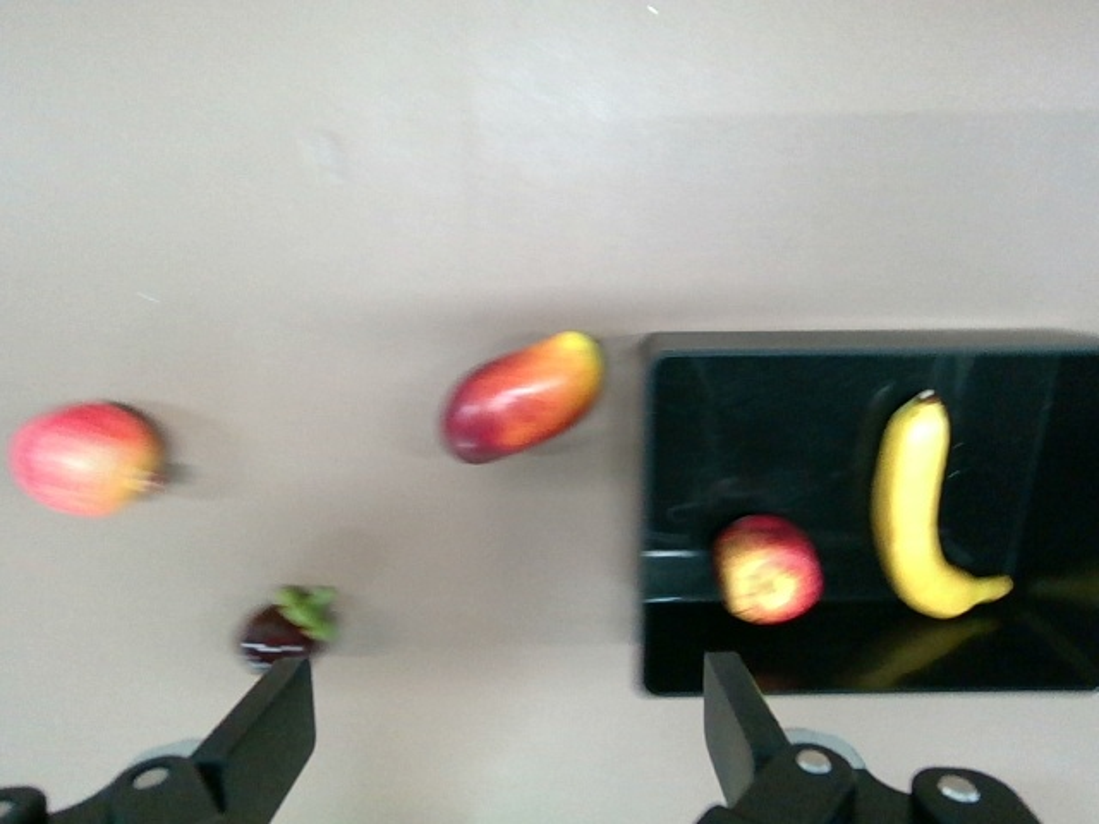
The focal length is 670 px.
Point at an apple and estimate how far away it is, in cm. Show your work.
Location: (765, 558)
Edge pixels: (755, 516), (782, 622)
Size in the image = sqrt((782 - 755)**2 + (622 - 516)**2) = 109 px
Physical size ~ 7.6 cm
Depth = focal length * physical size / size in the image = 670 * 7.6 / 109 = 46.7 cm
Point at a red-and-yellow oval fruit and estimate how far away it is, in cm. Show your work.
Location: (517, 402)
Edge pixels: (444, 433), (602, 365)
Size in the image = sqrt((602 - 444)**2 + (433 - 365)**2) = 172 px
Physical size ~ 11.4 cm
Depth = focal length * physical size / size in the image = 670 * 11.4 / 172 = 44.4 cm
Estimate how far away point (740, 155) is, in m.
0.431
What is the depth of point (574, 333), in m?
0.440
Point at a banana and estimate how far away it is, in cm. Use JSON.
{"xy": [940, 591], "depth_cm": 49.3}
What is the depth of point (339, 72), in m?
0.416
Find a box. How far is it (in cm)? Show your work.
Location: (765, 421)
Edge pixels: (868, 331), (871, 690)
Size in the image = sqrt((871 - 868)**2 + (690 - 331)**2) = 359 px
Physical size ~ 24.3 cm
Depth = focal length * physical size / size in the image = 670 * 24.3 / 359 = 45.4 cm
